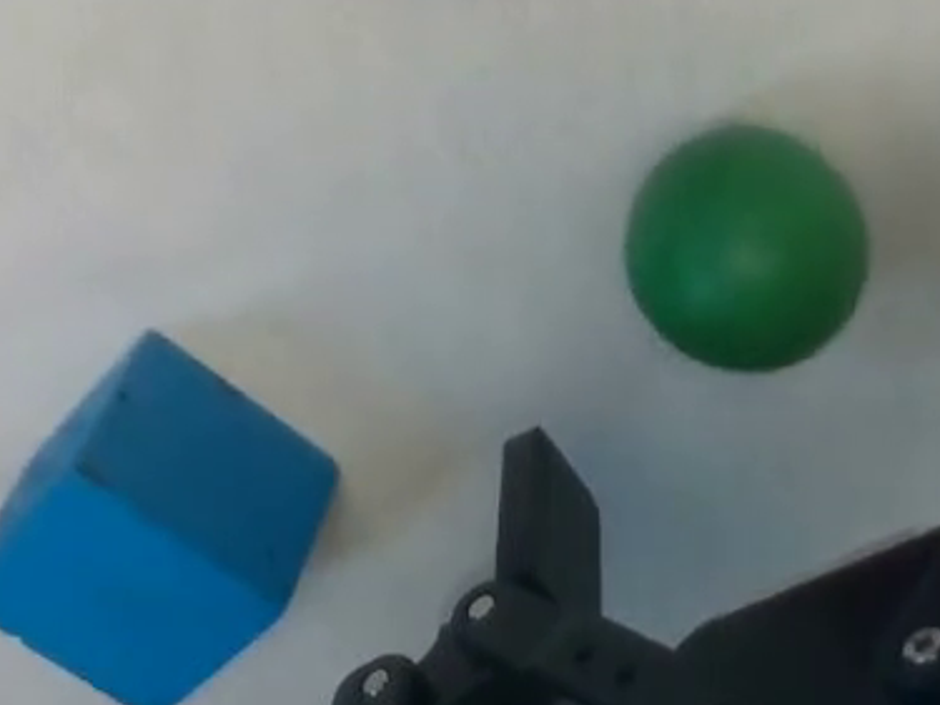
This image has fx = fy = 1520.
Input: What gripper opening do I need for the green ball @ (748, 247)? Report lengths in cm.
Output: roughly 4.2 cm
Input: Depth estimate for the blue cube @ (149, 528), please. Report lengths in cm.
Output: roughly 29.1 cm
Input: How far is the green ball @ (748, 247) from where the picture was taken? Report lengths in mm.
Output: roughly 252 mm
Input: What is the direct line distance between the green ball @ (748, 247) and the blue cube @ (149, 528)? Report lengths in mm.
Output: roughly 126 mm
